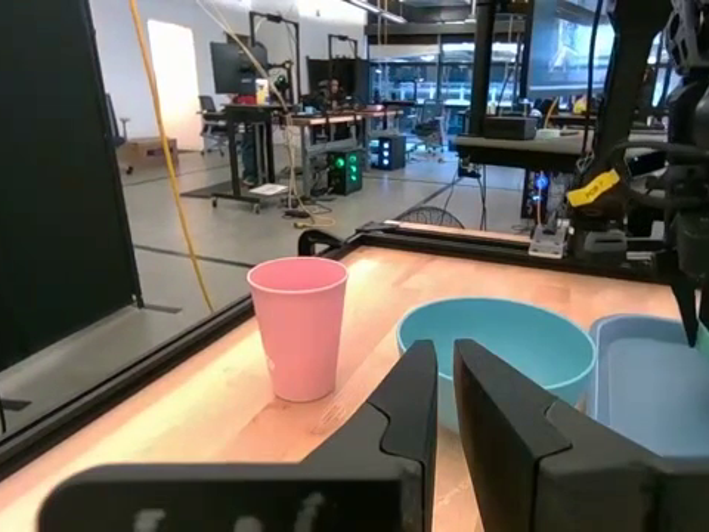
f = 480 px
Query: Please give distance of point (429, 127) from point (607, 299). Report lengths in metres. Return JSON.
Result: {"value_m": 5.101}
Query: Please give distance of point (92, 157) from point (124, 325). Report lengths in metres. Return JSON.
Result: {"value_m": 0.944}
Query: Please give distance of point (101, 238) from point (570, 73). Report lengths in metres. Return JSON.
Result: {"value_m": 2.582}
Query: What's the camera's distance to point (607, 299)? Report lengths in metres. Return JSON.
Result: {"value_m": 0.634}
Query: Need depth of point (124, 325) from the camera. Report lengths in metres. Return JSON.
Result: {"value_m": 2.838}
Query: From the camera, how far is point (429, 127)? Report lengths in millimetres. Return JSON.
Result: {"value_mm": 5441}
